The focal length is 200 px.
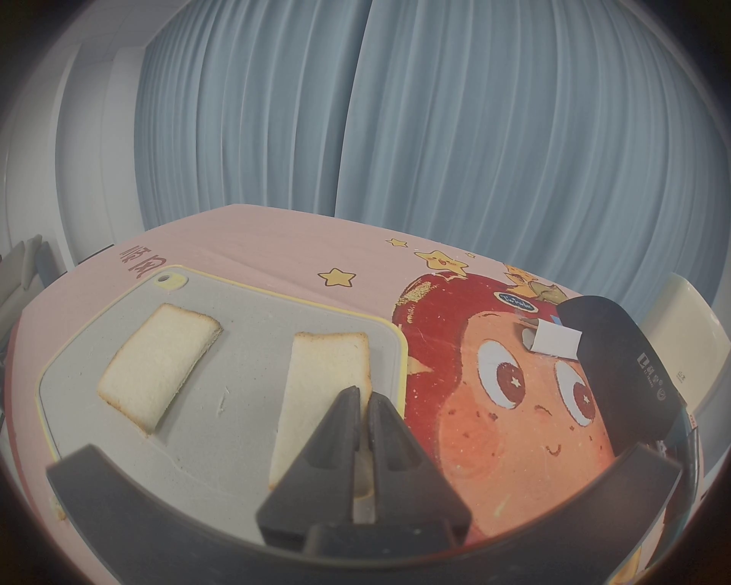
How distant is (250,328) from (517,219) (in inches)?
36.13

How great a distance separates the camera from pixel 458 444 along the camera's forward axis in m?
0.08

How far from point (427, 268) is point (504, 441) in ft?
0.68

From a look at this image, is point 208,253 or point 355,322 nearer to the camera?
point 355,322

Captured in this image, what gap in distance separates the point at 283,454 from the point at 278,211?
0.45 metres

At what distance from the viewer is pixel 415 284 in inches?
8.21

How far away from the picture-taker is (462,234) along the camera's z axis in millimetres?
760

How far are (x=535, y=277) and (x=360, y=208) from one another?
0.73 m

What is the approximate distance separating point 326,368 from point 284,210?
42.1 centimetres

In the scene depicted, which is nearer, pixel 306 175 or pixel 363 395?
pixel 363 395

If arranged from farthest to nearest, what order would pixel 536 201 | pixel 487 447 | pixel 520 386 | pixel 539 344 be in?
pixel 536 201 → pixel 539 344 → pixel 520 386 → pixel 487 447

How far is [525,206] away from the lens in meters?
0.60

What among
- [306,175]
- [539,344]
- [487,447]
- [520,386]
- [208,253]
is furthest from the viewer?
[306,175]

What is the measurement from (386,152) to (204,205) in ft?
4.41

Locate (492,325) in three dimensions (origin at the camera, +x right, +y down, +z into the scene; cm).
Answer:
(12.2, 3.1, 16.7)

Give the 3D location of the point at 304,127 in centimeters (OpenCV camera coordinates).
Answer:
(-27.1, -75.0, 71.2)

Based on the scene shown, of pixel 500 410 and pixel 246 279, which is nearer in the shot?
pixel 500 410

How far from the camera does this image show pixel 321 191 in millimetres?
837

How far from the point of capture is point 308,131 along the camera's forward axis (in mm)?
720

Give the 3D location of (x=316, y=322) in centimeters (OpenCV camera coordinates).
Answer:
(-3.4, 2.1, 13.6)

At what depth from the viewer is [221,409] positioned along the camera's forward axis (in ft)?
0.23

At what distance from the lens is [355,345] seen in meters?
0.11

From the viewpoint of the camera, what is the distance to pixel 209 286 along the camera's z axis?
14.9cm
